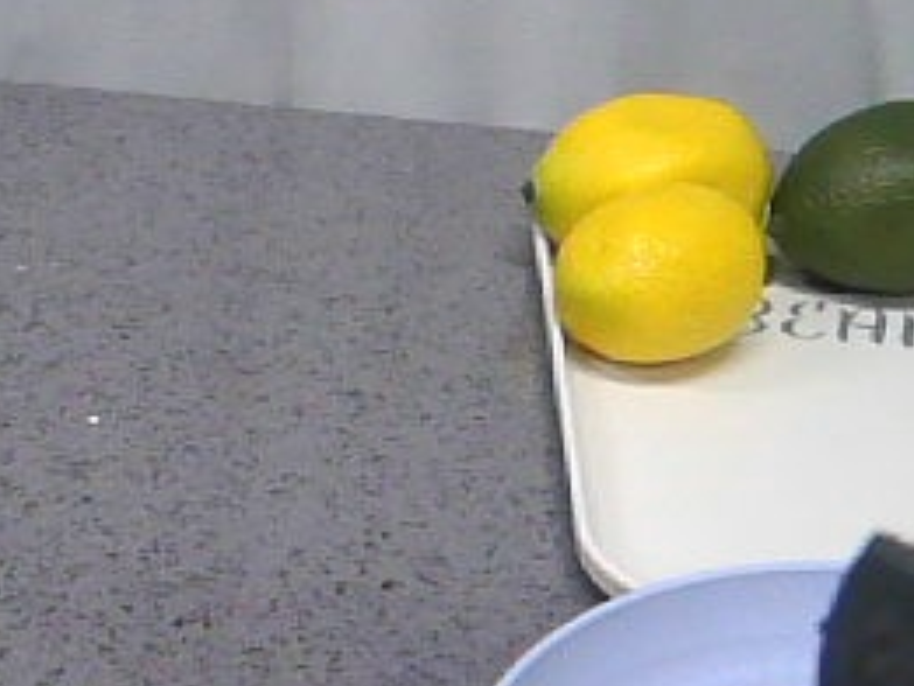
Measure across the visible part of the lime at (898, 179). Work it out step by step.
Actual size: about 6.7 cm
Edges: (898, 103), (898, 295)
Size in the image = 295 - 103 = 192 px
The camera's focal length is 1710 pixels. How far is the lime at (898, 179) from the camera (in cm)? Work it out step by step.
Distance from the camera = focal length * actual size / size in the image = 1710 * 6.7 / 192 = 59.7 cm
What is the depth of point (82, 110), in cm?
73.4
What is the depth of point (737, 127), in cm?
59.8
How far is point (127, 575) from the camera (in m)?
0.44
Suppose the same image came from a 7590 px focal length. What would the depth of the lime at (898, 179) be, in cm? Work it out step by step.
Distance from the camera = focal length * actual size / size in the image = 7590 * 6.7 / 192 = 264.9 cm
